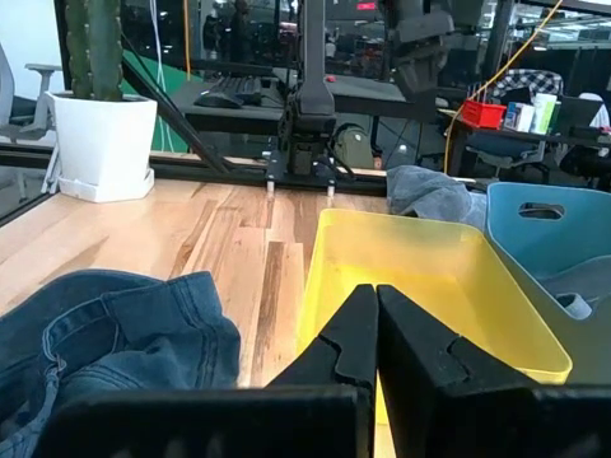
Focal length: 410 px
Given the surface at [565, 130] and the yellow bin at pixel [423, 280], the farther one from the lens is the surface at [565, 130].
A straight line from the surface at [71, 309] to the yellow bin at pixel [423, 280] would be 36cm long.
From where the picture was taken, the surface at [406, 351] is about 7cm away.
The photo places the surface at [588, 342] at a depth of 27cm.
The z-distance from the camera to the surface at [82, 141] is 58cm.
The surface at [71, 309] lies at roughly 32cm from the camera.
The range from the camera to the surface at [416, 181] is 66cm.
